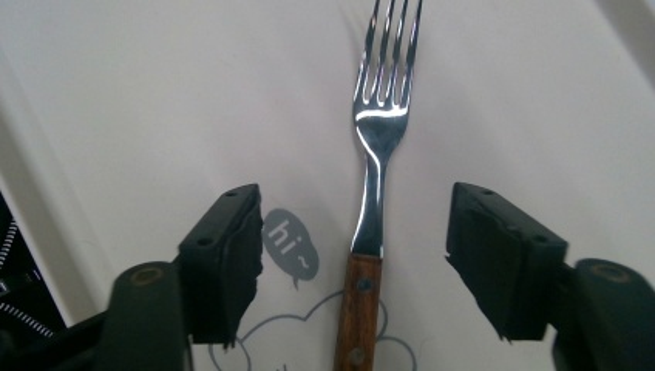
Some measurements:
Operator: Tell me how far into the scene the spot at pixel x=640, y=200 sits, measured from the camera. [cm] Round it. Answer in JSON.
Robot: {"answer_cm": 15}
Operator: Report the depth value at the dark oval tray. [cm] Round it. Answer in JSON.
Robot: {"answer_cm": null}
Operator: Using depth, how far is the spot at pixel x=87, y=51 from the spot at pixel x=428, y=36 in cm? Round it. Answer in JSON.
Robot: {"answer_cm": 16}
